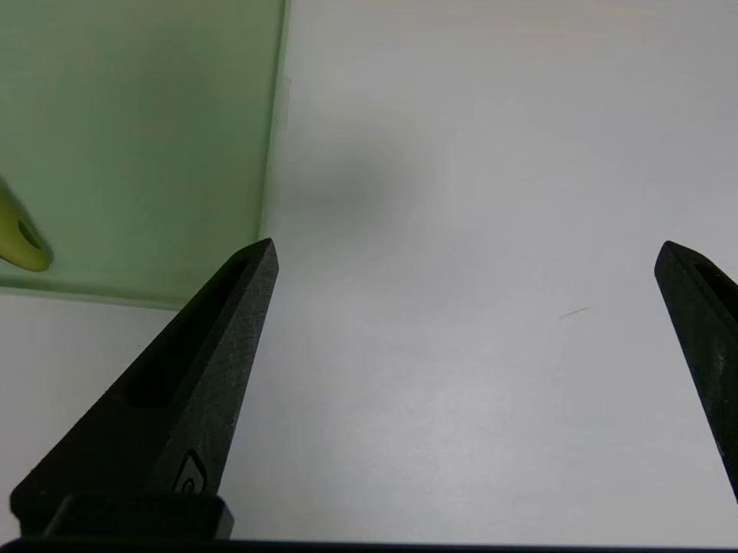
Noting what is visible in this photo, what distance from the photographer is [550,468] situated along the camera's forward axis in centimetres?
30.5

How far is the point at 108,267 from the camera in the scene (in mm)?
292

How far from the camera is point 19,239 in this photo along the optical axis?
0.268 m

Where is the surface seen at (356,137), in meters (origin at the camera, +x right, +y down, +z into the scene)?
(-0.007, -0.083, 0.301)

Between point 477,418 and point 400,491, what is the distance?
0.208 feet

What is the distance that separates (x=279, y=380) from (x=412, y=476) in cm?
9.9

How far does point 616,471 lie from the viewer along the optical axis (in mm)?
307

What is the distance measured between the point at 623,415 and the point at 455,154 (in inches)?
7.89

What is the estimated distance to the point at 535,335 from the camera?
0.306 meters

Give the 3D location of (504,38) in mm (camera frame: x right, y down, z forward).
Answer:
(86, -150, 307)

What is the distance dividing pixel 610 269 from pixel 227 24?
27.7 centimetres

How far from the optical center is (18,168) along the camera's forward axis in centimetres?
29.1

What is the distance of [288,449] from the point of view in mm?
297

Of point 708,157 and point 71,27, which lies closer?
point 71,27

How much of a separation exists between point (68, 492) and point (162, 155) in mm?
263

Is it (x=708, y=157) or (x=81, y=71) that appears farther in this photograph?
(x=708, y=157)

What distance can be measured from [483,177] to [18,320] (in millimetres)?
275

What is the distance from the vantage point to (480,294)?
30.4 cm

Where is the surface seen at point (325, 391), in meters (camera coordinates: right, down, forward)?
(-0.025, 0.068, 0.299)

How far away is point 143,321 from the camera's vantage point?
293 millimetres

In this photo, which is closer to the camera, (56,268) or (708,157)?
(56,268)
